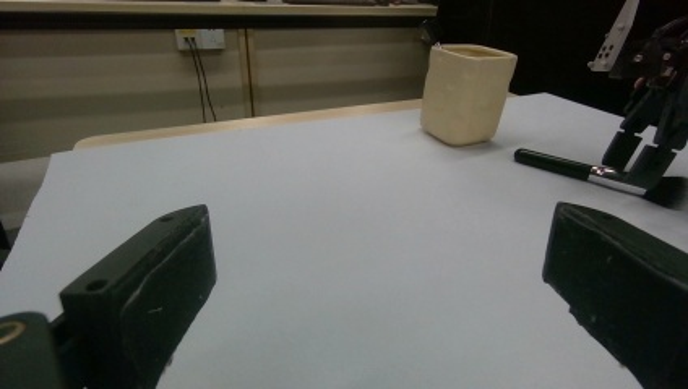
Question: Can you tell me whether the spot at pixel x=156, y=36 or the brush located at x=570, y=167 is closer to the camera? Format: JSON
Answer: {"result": "brush located at x=570, y=167"}

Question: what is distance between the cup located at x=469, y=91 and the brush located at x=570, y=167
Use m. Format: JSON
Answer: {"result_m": 0.138}

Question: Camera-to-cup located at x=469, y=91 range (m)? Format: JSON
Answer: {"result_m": 0.400}

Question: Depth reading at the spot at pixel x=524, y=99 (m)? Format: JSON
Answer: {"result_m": 0.643}

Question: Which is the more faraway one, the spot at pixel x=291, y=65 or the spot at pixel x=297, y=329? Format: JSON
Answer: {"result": "spot at pixel x=291, y=65"}

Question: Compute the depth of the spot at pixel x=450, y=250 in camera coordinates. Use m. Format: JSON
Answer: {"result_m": 0.273}

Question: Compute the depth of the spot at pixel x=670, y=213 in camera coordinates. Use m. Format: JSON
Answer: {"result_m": 0.336}

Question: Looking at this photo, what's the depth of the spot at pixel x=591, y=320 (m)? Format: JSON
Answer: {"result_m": 0.077}

